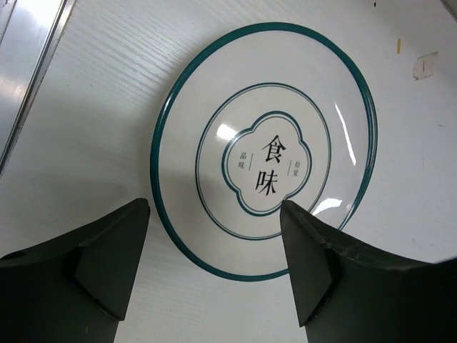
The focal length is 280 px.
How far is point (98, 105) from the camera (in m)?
0.169
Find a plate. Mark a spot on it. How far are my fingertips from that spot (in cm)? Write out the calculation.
Where the fingertips would meet: at (213, 205), depth ≈ 14.9 cm
Plate: at (267, 121), depth ≈ 20.8 cm
Ahead = object depth - fingertip depth = 20.8 - 14.9 = 5.9 cm
Right of the fingertips ≈ 3.8 cm
Down from the fingertips ≈ -5.6 cm
Straight-line distance = sqrt(ahead^2 + right^2 + down^2) = sqrt(5.9^2 + 3.8^2 + (-5.6)^2) = 9.0 cm
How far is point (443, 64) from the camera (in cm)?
26.6
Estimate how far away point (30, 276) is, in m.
0.061
